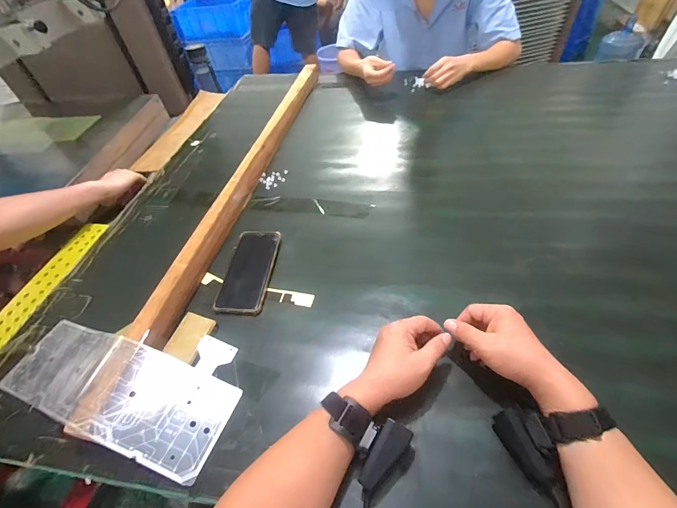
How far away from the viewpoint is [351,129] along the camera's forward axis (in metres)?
0.848

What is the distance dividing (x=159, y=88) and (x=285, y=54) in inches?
53.20

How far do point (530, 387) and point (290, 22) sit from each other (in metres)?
2.520

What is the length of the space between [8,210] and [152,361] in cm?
42.0

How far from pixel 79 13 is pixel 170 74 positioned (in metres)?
0.494

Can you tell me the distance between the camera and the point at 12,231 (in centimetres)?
62.1

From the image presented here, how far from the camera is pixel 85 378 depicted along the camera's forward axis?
45.9cm

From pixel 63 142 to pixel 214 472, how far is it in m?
0.999

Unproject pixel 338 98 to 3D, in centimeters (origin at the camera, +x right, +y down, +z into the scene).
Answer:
(0.1, -46.1, 98.1)

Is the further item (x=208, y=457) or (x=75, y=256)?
(x=75, y=256)

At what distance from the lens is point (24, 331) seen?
53.2 cm

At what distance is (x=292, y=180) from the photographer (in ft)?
2.409

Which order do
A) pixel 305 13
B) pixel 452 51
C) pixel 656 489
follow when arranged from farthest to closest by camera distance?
1. pixel 305 13
2. pixel 452 51
3. pixel 656 489

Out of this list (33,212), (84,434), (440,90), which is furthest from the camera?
(440,90)

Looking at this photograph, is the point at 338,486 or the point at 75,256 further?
the point at 75,256

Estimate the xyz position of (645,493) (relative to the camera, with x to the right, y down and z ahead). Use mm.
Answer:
(261, 202, 284)

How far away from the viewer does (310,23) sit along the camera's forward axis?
2.236 meters

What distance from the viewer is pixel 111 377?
434 mm

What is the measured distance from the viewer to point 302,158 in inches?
30.18

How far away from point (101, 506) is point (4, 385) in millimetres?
803

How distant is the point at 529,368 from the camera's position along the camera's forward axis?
35.5cm

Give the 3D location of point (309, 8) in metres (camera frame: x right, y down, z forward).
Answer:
(-0.191, -1.628, 2.180)

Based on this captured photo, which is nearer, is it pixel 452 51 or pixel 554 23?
pixel 452 51
